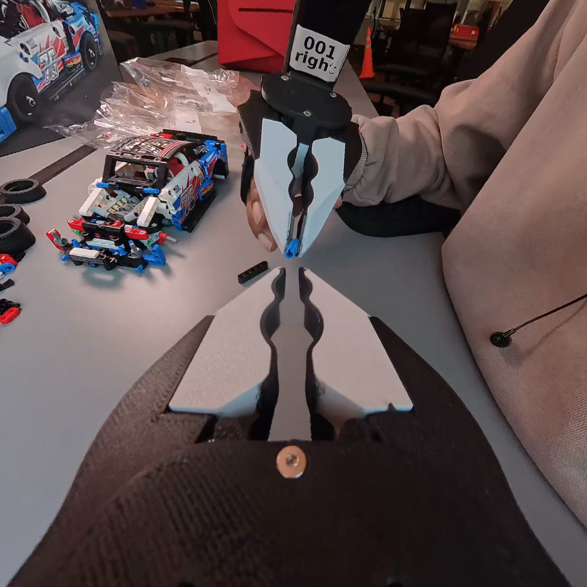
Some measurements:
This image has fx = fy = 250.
> How far is the surface at (569, 400) away from the surface at (439, 82)?
413.1 centimetres
> From where this photo was taken, how far away is the surface at (439, 82)?
294.9 centimetres
> Find the distance between the surface at (526, 346) and the camera.
18.3 centimetres
> Need depth of the surface at (60, 475) from the camera.
15.0 centimetres
> What's the additional depth of the surface at (462, 227) compared with the surface at (241, 354)?
19.0 centimetres
